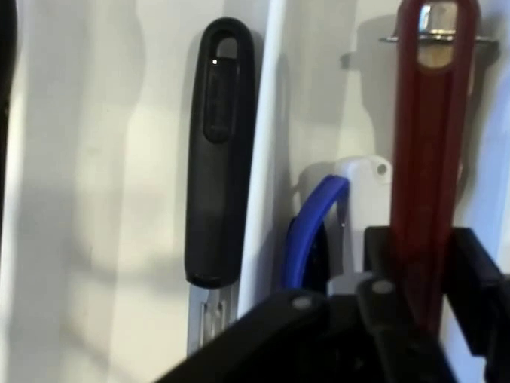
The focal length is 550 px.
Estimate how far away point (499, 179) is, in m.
0.211
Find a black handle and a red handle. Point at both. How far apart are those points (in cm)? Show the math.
Black handle: at (223, 100), depth ~ 22.7 cm
Red handle: at (430, 91), depth ~ 14.2 cm
Offset across the image ~ 6.9 cm
Depth offset = 22.7 - 14.2 = 8.5 cm
Distance = sqrt(offset across the image**2 + depth offset**2) = sqrt(6.9**2 + 8.5**2) = 10.9 cm
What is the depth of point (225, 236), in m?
0.229
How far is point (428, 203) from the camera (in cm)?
15.4
